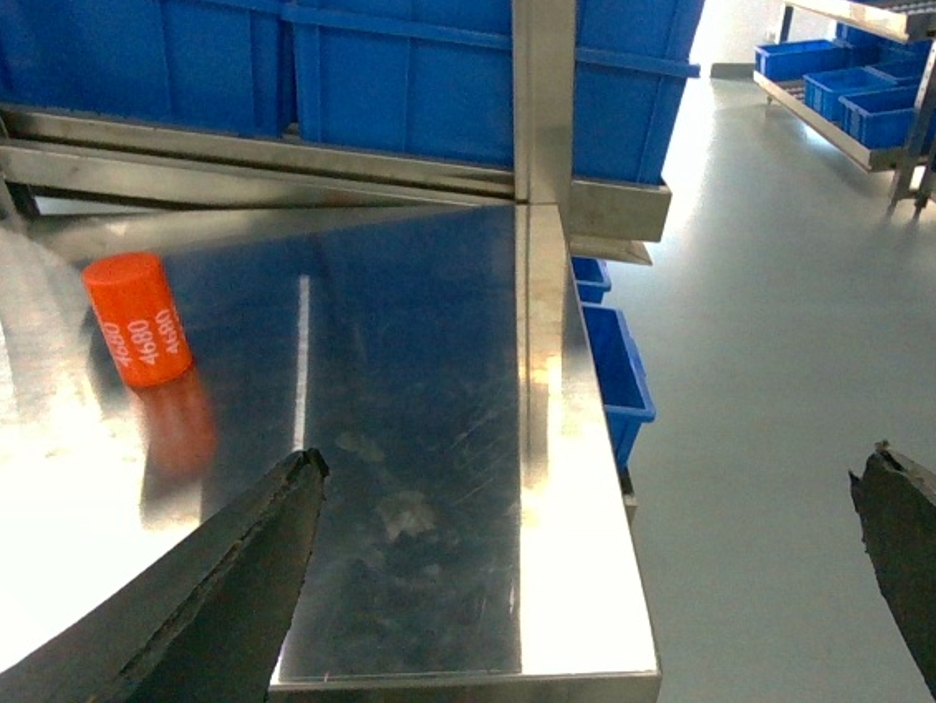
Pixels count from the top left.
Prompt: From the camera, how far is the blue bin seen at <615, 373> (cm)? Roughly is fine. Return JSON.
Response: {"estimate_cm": 125}

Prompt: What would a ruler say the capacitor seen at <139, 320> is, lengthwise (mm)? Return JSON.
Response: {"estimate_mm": 94}

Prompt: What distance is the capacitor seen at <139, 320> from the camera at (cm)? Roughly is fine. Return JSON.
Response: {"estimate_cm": 44}

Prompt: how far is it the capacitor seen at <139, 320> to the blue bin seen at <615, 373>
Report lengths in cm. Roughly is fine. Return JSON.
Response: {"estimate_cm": 92}

